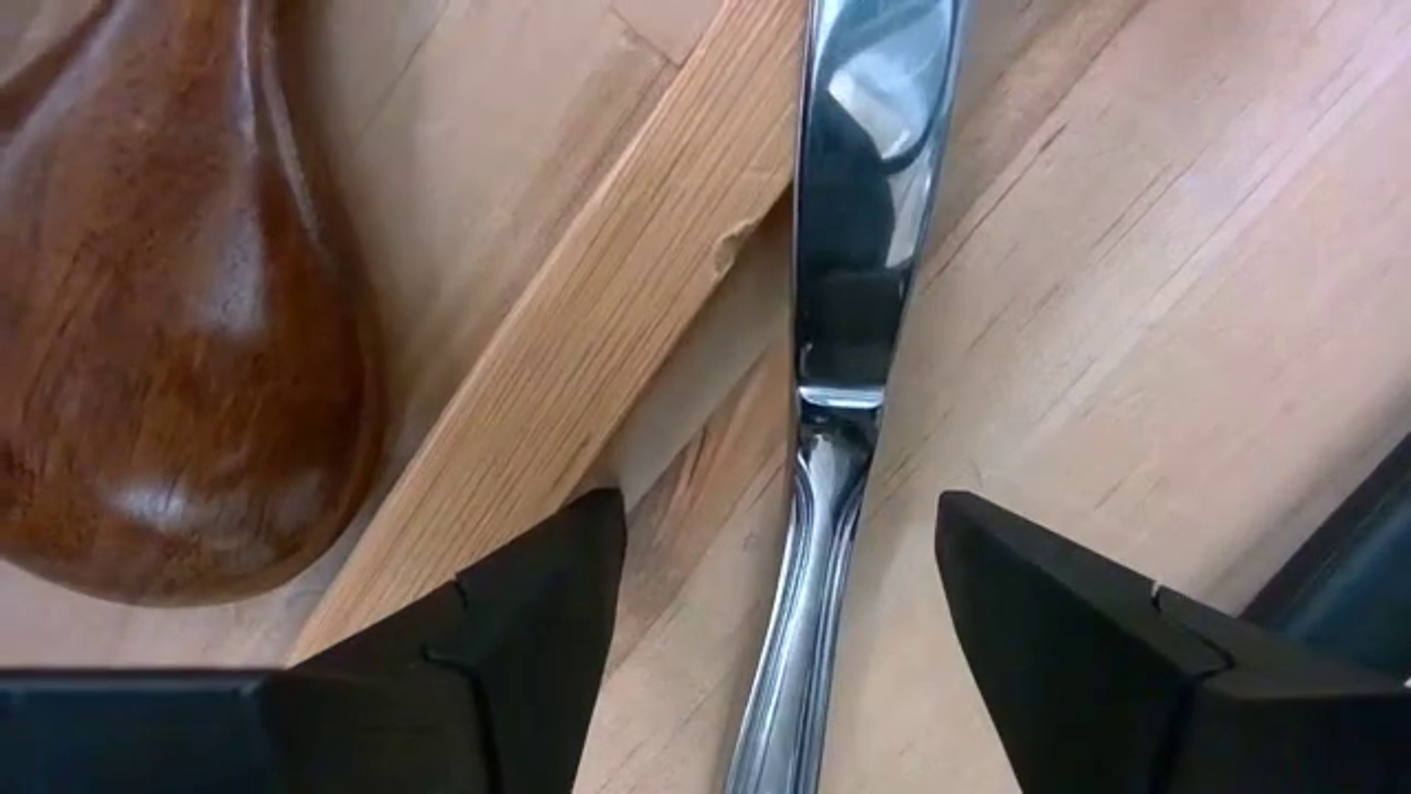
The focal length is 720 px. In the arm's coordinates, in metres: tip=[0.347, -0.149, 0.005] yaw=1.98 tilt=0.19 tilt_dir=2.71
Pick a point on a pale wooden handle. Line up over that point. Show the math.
Pale wooden handle: at (574, 378)
Spot straight below the gripper: (776, 527)
Offset right in the image ≈ -0.028 m
Offset up in the image ≈ 0.025 m
Image right, in the arm's axes = (cos(yaw), sin(yaw)) = (cos(1.98), sin(1.98)) = (-0.398, 0.917)
Image up, in the arm's axes = (-sin(yaw), cos(yaw)) = (-0.917, -0.398)
Move = offset right × image right + offset up × image up = -0.028 × (-0.398, 0.917) + 0.025 × (-0.917, -0.398) = (-0.012, -0.036) m
Goal = tip + move = (0.347, -0.149) + (-0.012, -0.036) = (0.335, -0.185) m
Length of the move = √((-0.012)² + (-0.036)²) = 0.038 m
Lined up to begin with (within 0.02 m)? 0.038 ≥ 0.02, so no
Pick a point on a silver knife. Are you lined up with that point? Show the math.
Silver knife: at (849, 331)
Spot straight below the gripper: (776, 527)
Offset right in the image ≈ 0.004 m
Offset up in the image ≈ 0.032 m
Image right, in the arm's axes = (cos(yaw), sin(yaw)) = (cos(1.98), sin(1.98)) = (-0.398, 0.917)
Image up, in the arm's axes = (-sin(yaw), cos(yaw)) = (-0.917, -0.398)
Move = offset right × image right + offset up × image up = 0.004 × (-0.398, 0.917) + 0.032 × (-0.917, -0.398) = (-0.031, -0.009) m
Goal = tip + move = (0.347, -0.149) + (-0.031, -0.009) = (0.316, -0.158) m
Length of the move = √((-0.031)² + (-0.009)²) = 0.032 m
Lined up (within 0.02 m)? 0.032 ≥ 0.02, so no
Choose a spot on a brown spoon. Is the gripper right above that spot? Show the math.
Brown spoon: at (166, 309)
Spot straight below the gripper: (776, 527)
Offset right in the image ≈ -0.075 m
Offset up in the image ≈ 0.035 m
Image right, in the arm's axes = (cos(yaw), sin(yaw)) = (cos(1.98), sin(1.98)) = (-0.398, 0.917)
Image up, in the arm's axes = (-sin(yaw), cos(yaw)) = (-0.917, -0.398)
Move = offset right × image right + offset up × image up = -0.075 × (-0.398, 0.917) + 0.035 × (-0.917, -0.398) = (-0.002, -0.083) m
Goal = tip + move = (0.347, -0.149) + (-0.002, -0.083) = (0.345, -0.232) m
Length of the move = √((-0.002)² + (-0.083)²) = 0.083 m
Lined up (within 0.02 m)? 0.083 ≥ 0.02, so no
